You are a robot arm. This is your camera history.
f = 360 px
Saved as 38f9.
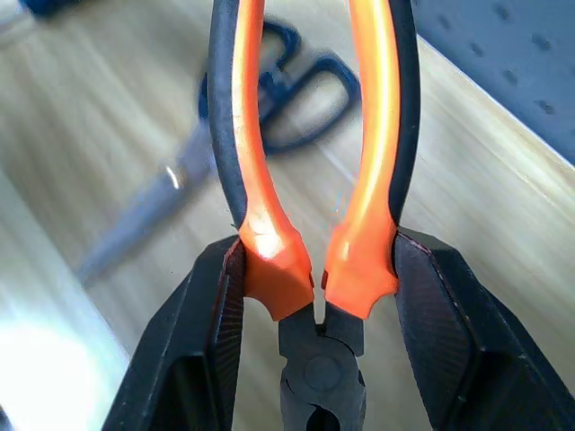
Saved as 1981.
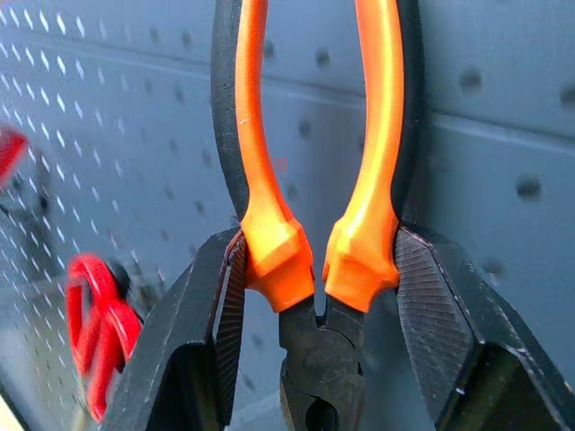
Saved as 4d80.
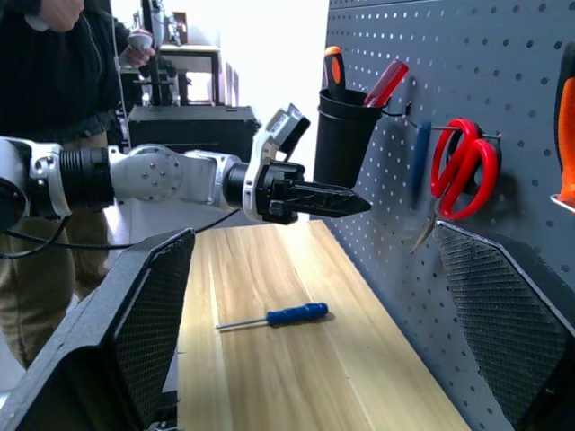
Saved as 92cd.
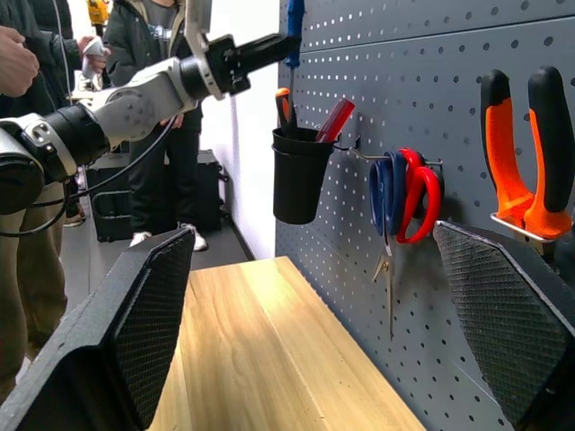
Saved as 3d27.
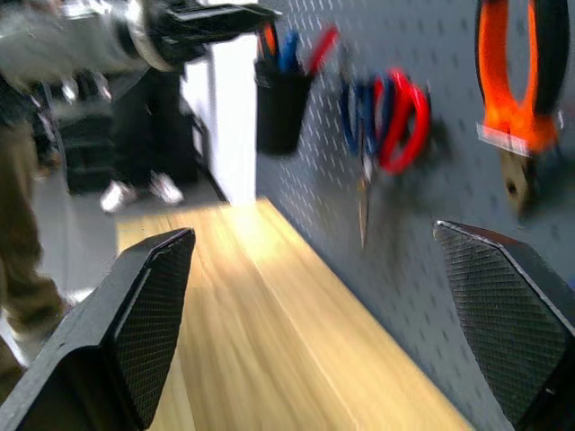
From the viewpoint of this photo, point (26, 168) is 76.0 cm away.
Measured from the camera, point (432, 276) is 36.3 cm away.
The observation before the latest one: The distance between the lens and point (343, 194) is 50.8 cm.
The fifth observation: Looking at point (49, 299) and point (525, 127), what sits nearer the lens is point (525, 127).
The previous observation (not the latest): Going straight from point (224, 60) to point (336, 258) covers 33.5 cm.
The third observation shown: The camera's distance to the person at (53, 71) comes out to 87.2 cm.
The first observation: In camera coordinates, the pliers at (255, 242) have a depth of 9.0 cm.
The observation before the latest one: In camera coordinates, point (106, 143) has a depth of 36.7 cm.
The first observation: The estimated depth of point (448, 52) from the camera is 21.7 cm.
